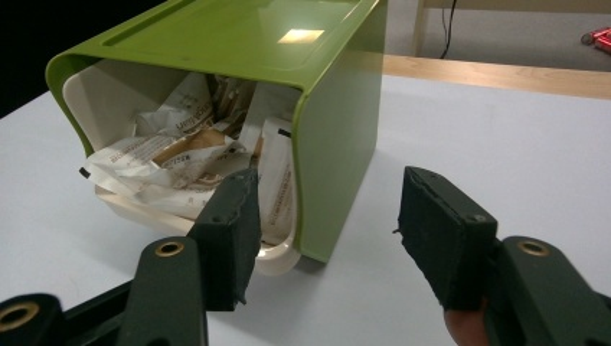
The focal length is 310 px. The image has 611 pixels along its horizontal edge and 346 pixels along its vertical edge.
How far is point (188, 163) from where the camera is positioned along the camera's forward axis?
0.162m

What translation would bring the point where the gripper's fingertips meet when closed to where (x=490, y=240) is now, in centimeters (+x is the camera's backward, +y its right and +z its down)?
(4.3, 3.3, 0.9)

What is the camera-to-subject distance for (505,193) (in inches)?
8.88

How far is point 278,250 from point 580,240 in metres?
0.193

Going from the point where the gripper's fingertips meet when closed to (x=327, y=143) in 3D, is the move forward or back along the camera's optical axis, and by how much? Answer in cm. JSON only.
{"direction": "forward", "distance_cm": 2.8}

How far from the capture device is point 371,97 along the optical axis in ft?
0.676

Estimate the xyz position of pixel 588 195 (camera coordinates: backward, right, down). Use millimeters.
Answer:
(-218, 199, 16)

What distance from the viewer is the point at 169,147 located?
0.155 metres

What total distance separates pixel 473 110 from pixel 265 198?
0.230m

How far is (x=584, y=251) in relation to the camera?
7.49 inches

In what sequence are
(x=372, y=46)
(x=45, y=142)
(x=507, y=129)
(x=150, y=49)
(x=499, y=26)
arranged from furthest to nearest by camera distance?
(x=499, y=26), (x=45, y=142), (x=507, y=129), (x=372, y=46), (x=150, y=49)

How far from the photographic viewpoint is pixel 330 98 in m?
0.130

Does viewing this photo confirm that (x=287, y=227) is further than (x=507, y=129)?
No

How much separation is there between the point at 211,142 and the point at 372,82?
0.352 feet

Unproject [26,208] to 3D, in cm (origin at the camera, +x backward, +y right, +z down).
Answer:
(-26.7, -23.9, 3.1)

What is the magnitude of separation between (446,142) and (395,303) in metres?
0.152

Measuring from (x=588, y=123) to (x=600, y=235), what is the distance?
123mm

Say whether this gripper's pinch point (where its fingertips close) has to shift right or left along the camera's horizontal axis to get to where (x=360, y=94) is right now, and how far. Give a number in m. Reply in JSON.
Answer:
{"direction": "right", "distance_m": 0.023}

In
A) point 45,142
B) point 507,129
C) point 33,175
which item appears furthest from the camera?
point 45,142

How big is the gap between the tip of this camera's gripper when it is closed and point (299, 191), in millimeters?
16

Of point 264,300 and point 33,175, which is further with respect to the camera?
point 33,175

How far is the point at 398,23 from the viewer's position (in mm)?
1849

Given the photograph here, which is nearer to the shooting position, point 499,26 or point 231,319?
point 231,319

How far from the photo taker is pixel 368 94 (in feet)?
0.638

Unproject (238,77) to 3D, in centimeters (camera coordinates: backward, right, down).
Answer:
(-12.1, -2.6, -3.7)

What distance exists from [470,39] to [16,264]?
201.3 centimetres

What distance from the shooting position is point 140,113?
0.198 metres
